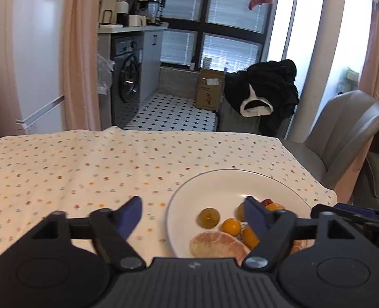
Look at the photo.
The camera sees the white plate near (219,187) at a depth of 0.306 meters.
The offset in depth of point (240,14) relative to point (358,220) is 2.008 meters.
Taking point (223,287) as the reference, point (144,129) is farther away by 1.885 meters.
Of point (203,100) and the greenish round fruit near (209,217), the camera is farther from point (203,100).
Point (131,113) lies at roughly 1.980 meters from the camera.
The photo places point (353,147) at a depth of 0.712 meters.
